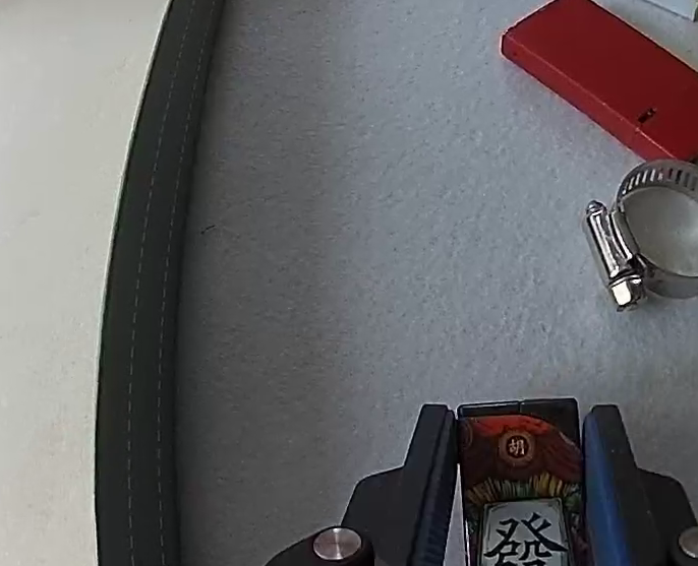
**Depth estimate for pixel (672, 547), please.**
7.1 cm

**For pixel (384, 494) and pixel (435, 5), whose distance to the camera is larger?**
pixel (435, 5)

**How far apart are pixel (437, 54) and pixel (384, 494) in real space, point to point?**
13.7 cm

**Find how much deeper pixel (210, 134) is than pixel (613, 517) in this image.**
10.3 cm

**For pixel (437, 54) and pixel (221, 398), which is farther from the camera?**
pixel (437, 54)

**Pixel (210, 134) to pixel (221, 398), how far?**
8.0 cm

